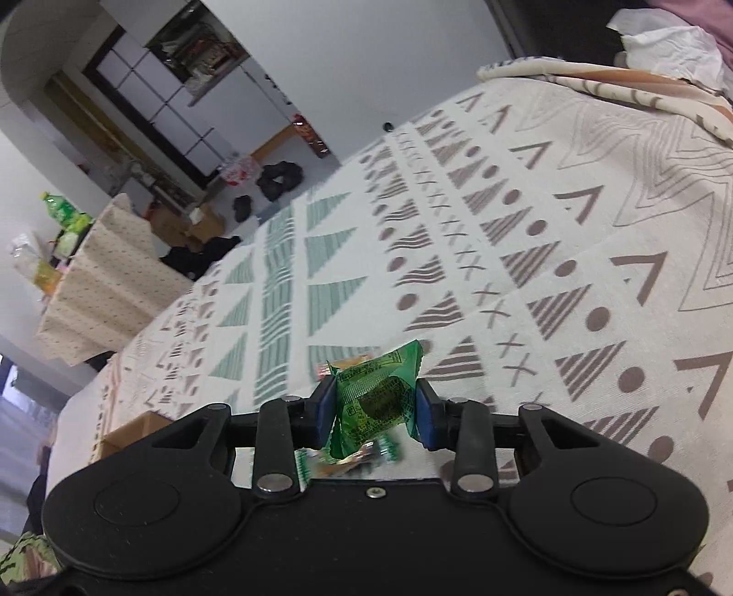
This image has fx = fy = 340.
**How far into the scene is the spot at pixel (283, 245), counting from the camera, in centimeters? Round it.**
About 47 centimeters

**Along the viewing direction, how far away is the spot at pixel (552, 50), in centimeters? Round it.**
About 33 centimeters

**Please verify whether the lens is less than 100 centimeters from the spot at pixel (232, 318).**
Yes

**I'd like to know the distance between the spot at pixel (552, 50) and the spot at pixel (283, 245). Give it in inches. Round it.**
About 19 inches

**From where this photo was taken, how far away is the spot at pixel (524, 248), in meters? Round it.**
About 0.24 meters

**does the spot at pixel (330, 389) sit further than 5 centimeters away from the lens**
Yes

